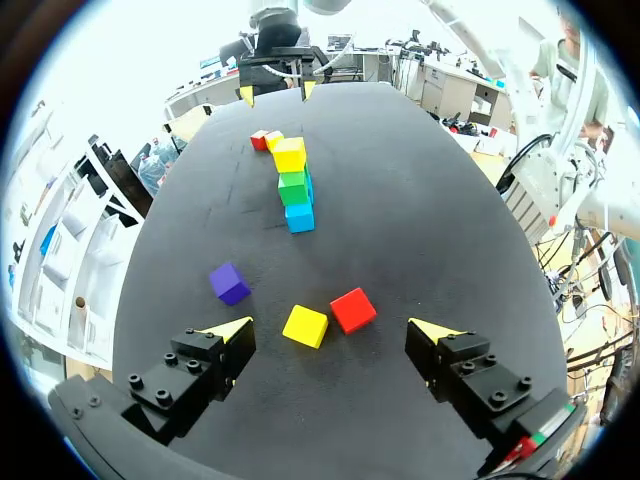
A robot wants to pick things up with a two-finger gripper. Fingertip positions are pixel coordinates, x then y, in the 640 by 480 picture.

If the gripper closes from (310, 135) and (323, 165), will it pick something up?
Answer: No

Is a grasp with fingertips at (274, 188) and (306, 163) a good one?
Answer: No

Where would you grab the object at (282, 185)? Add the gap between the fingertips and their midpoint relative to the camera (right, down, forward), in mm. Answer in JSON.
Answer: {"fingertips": [[270, 174], [314, 169]], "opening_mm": 52, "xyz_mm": [-44, -84, 232]}

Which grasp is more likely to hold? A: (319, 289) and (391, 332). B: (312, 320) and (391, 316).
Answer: A

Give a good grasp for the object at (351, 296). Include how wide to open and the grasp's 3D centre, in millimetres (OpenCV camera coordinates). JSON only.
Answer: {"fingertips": [[339, 292], [367, 338]], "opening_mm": 54, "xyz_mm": [23, 68, 195]}

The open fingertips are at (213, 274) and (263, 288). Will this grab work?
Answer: Yes

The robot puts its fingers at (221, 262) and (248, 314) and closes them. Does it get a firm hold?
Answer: Yes

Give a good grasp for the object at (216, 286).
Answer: [[215, 299], [252, 274]]

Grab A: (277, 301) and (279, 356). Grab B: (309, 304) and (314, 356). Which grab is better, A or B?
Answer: B

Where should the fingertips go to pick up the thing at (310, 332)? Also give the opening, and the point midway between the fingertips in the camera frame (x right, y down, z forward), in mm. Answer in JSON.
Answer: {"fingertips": [[283, 319], [335, 339]], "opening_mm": 55, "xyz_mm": [-20, 81, 189]}

